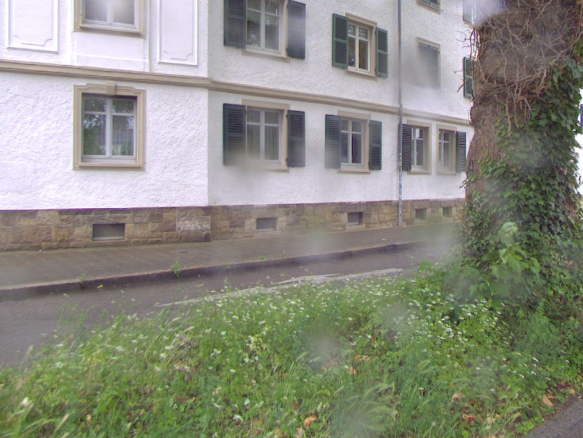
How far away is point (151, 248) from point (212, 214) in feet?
6.23

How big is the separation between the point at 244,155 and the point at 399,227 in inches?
236

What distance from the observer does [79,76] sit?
11.6 meters

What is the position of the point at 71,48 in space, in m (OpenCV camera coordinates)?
(-4.83, -3.60, 11.44)

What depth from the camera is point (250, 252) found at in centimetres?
1116

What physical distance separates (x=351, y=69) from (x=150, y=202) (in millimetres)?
7343

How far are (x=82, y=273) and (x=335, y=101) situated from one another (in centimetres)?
926

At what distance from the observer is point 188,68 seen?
1249 centimetres

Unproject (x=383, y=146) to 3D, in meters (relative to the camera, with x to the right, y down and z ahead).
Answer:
(3.03, -2.28, 17.02)

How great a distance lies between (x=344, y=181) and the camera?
15.9 meters

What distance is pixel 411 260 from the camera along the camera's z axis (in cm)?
1092

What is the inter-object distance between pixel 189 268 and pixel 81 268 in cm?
183

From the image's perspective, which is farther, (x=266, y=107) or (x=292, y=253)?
(x=266, y=107)

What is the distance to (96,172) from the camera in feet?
39.0

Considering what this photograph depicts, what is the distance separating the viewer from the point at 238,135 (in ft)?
44.1

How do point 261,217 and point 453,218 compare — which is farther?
point 261,217

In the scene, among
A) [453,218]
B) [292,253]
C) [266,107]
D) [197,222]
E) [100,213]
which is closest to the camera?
[453,218]

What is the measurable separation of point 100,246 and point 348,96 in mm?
8212

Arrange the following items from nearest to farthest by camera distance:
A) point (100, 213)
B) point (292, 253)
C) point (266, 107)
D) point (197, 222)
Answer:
point (292, 253) < point (100, 213) < point (197, 222) < point (266, 107)

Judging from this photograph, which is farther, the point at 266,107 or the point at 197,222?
the point at 266,107

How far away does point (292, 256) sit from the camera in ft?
36.0

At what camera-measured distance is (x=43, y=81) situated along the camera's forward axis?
37.1 ft

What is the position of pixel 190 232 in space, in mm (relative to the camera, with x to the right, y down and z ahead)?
(-2400, 303, 12671)
